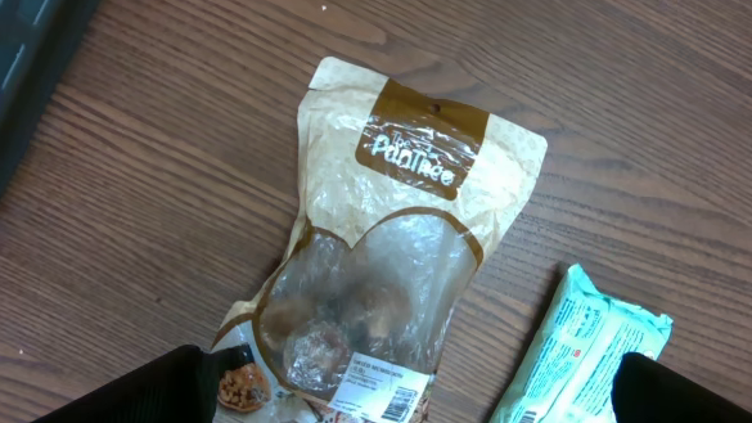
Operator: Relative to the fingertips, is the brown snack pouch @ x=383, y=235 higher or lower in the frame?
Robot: higher
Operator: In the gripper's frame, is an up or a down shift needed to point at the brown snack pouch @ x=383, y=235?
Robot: down
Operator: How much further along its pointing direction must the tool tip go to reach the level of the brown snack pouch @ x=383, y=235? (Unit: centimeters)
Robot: 14.8
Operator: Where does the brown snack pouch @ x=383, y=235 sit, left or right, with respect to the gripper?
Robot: left
